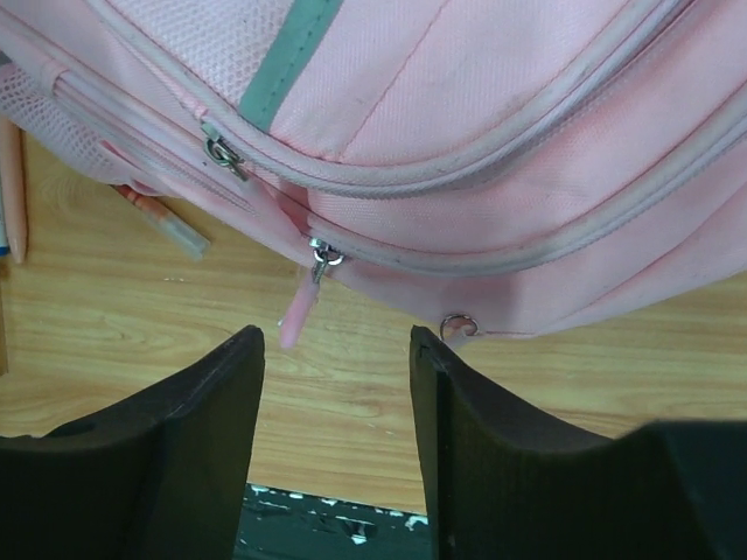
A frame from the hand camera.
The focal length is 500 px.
1. Could you estimate how far the bag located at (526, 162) is from the fingertips of the gripper? Measure in cm. Leave out the unit.
7.3
